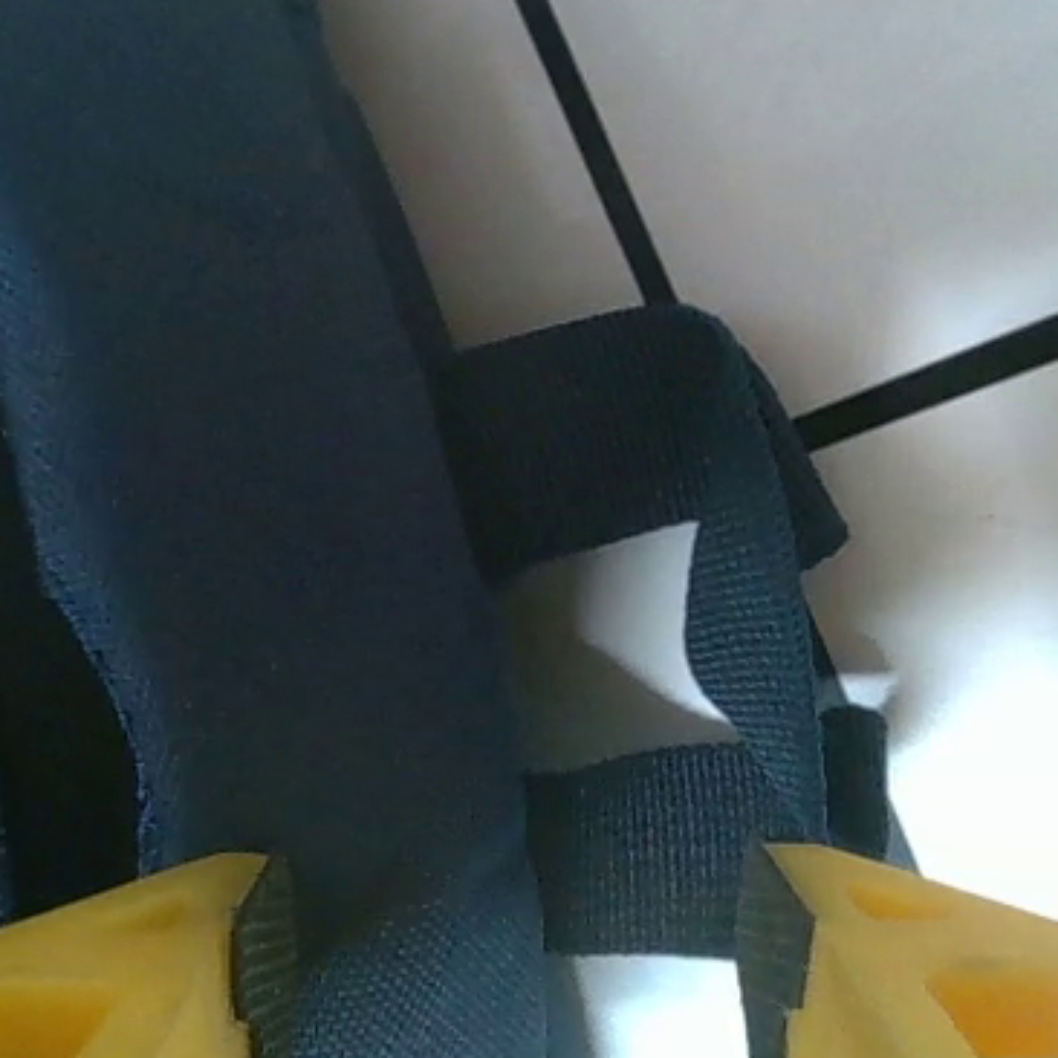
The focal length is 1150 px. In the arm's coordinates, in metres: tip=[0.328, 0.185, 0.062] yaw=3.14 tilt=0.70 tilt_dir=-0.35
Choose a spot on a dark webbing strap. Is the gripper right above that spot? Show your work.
Dark webbing strap: at (677, 839)
Going straight down, the gripper lands at: (727, 745)
Error right in the picture ≈ -0.007 m
Error up in the picture ≈ -0.014 m
Picture right, in the arm's axes = (cos(yaw), sin(yaw)) = (cos(3.14), sin(3.14)) = (-1.000, 0.002)
Picture up, in the arm's axes = (-sin(yaw), cos(yaw)) = (-0.002, -1.000)
Move = error right × picture right + error up × picture up = -0.007 × (-1.000, 0.002) + (-0.014) × (-0.002, -1.000) = (0.007, 0.014) m
Goal = tip + move = (0.328, 0.185) + (0.007, 0.014) = (0.335, 0.199) m
Distance to move = √(0.007² + 0.014²) = 0.016 m
Lined up (within 0.02 m)? 0.016 < 0.02, so yes
